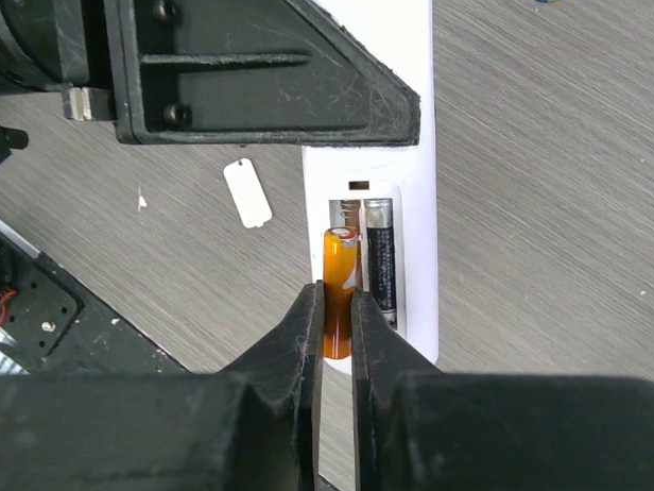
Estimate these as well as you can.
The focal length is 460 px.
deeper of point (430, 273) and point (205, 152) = point (205, 152)
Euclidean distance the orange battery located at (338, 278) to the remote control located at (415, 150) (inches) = 1.8
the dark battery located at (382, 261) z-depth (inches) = 5.9
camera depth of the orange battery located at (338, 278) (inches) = 5.4
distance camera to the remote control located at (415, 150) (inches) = 5.6
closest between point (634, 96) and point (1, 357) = point (634, 96)
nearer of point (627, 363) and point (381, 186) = point (381, 186)
